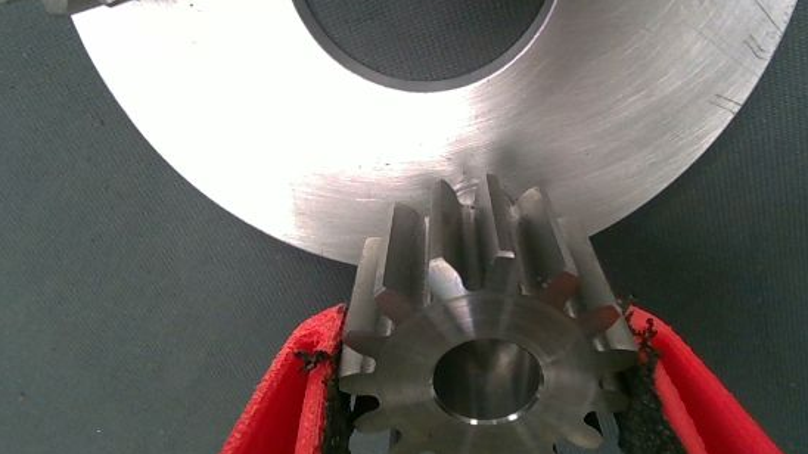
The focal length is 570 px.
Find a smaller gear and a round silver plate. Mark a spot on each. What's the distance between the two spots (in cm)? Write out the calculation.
Smaller gear: pixel (488, 345), depth ≈ 8.3 cm
Round silver plate: pixel (655, 36), depth ≈ 10.4 cm
Difference across the image ≈ 6.0 cm
Depth difference = 10.4 − 8.3 = 2.1 cm
Distance = √(difference across the image² + depth difference²) = √(6.0² + 2.1²) = 6.4 cm
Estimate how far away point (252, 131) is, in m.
0.115
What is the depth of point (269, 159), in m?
0.117
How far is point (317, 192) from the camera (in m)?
0.120
